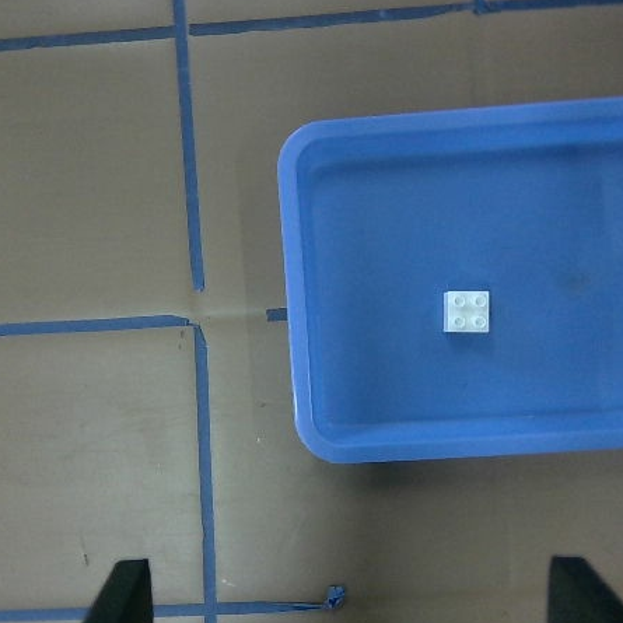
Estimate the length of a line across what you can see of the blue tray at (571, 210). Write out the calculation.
Real span ~ 26.5 cm
Edges: (490, 108), (515, 452)
Apparent span = sqrt((515 - 490)**2 + (452 - 108)**2) = 345 px
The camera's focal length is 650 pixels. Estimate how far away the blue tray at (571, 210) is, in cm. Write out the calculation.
Distance from the camera = focal length * real span / apparent span = 650 * 26.5 / 345 = 49.9 cm
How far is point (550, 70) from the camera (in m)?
0.532
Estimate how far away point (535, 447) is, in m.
0.499
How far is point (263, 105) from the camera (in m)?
0.538
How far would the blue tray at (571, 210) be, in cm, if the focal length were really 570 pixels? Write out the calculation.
Distance from the camera = focal length * real span / apparent span = 570 * 26.5 / 345 = 43.8 cm
